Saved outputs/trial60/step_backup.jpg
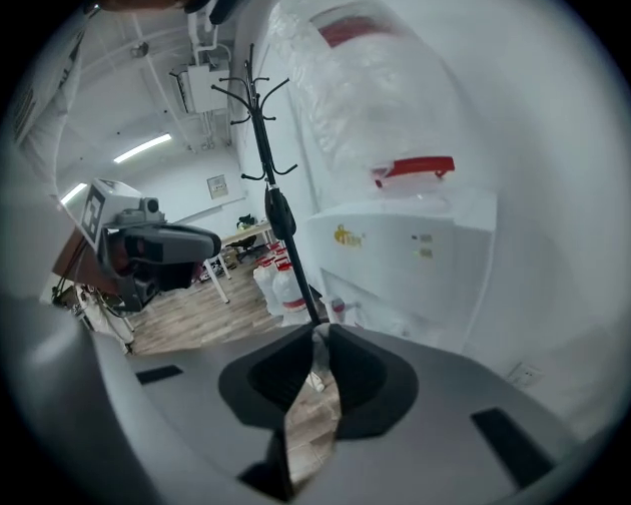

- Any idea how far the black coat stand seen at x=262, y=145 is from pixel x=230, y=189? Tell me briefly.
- Around 3.76 m, point to point.
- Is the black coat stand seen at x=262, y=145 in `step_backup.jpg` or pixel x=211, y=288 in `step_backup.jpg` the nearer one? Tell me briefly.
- Should be the black coat stand seen at x=262, y=145 in `step_backup.jpg`.
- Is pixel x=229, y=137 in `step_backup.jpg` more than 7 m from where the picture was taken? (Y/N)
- N
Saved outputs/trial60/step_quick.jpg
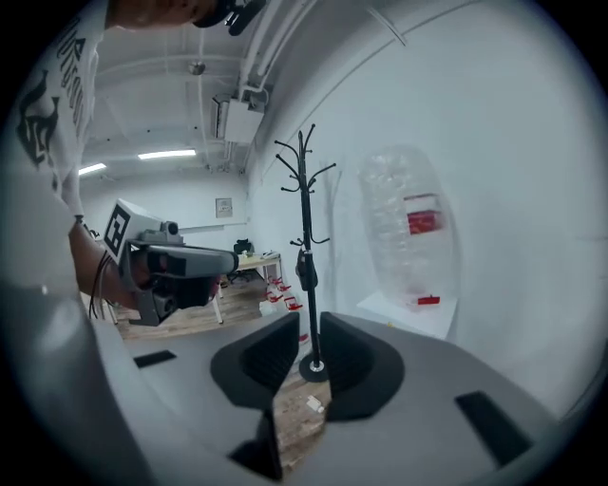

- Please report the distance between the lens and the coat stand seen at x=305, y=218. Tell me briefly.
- Roughly 0.88 m.
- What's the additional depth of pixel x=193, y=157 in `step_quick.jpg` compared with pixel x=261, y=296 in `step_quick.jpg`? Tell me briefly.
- About 0.40 m further away.
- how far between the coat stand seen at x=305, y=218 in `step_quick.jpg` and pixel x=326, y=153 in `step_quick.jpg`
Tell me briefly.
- About 0.57 m apart.
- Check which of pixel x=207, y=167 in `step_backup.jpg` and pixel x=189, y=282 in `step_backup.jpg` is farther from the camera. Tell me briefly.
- pixel x=207, y=167 in `step_backup.jpg`
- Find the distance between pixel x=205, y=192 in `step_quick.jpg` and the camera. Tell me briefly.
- Approximately 3.48 m.
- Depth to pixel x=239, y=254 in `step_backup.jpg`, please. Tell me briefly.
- Somewhere near 3.58 m.
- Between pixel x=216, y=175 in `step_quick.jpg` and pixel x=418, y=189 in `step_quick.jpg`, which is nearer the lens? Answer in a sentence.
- Pixel x=418, y=189 in `step_quick.jpg` is nearer.
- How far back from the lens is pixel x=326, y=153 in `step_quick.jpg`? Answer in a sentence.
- I'd estimate 0.99 m.
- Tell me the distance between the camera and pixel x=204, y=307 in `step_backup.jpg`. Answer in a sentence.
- Pixel x=204, y=307 in `step_backup.jpg` sits about 1.69 m away.
